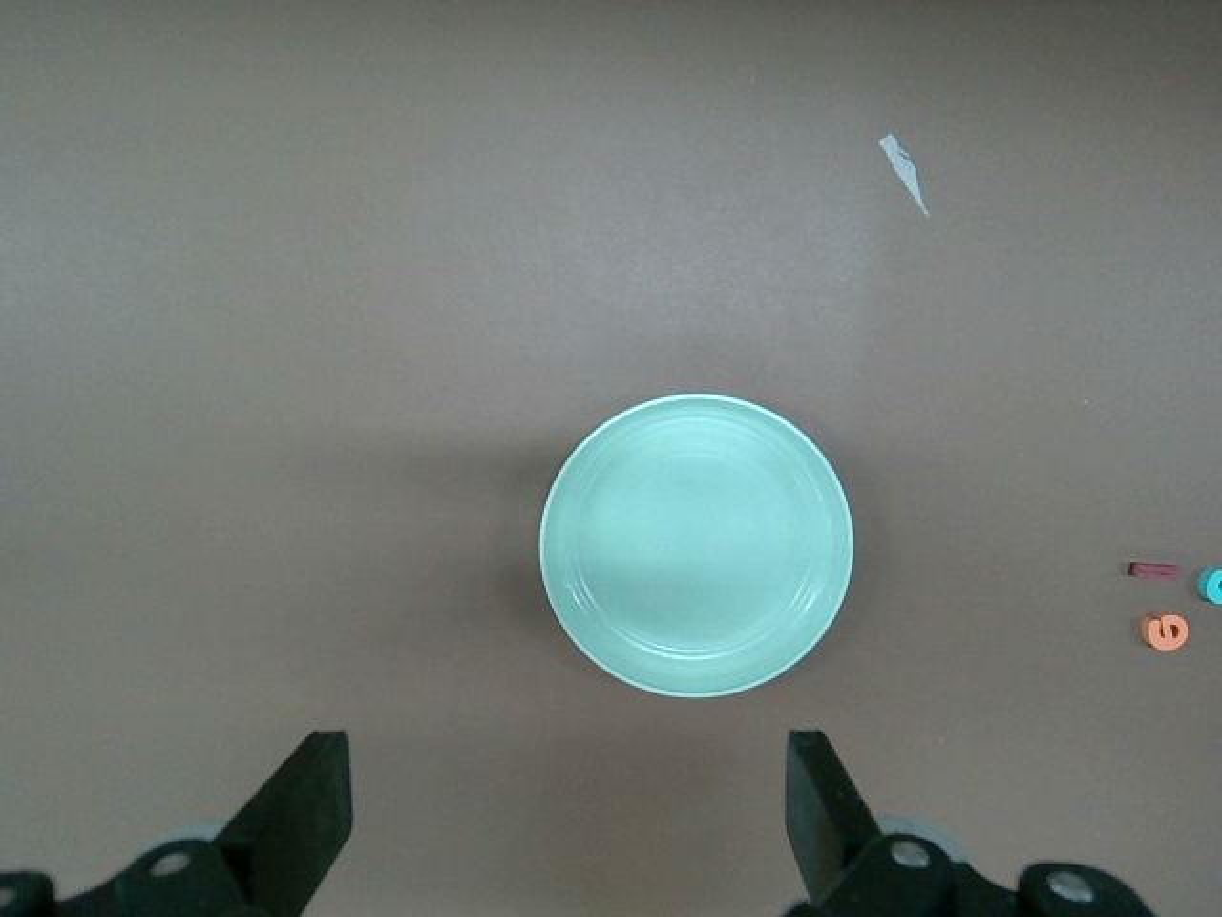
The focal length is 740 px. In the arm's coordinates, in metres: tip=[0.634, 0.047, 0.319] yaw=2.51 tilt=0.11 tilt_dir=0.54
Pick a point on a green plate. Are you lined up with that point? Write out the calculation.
Green plate: at (697, 543)
Going straight down, the gripper lands at: (621, 472)
Gap right in the picture: about 0.050 m
Gap up in the picture: about -0.049 m
Picture right, in the arm's axes = (cos(yaw), sin(yaw)) = (cos(2.51), sin(2.51)) = (-0.807, 0.590)
Picture up, in the arm's axes = (-sin(yaw), cos(yaw)) = (-0.590, -0.807)
Move = gap right * picture right + gap up * picture up = 0.050 * (-0.807, 0.590) + (-0.049) * (-0.590, -0.807) = (-0.011, 0.069) m
New position = tip + move = (0.634, 0.047) + (-0.011, 0.069) = (0.623, 0.116) m
Length of the move = sqrt((-0.011)^2 + 0.069^2) = 0.070 m
Lined up (within 0.02 m)? 0.070 >= 0.02, so no
